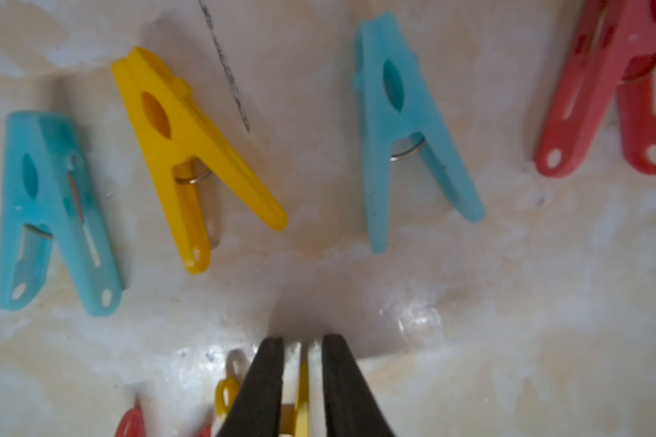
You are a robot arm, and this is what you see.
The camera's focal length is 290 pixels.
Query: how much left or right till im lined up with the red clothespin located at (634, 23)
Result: Best guess: 7.6 cm right.
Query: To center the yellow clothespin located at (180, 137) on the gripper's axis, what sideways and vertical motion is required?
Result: Move 3.0 cm left and 6.7 cm up.
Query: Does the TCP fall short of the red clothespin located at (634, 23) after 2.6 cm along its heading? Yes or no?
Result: No.
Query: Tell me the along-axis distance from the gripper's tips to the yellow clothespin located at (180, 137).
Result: About 0.9 cm.
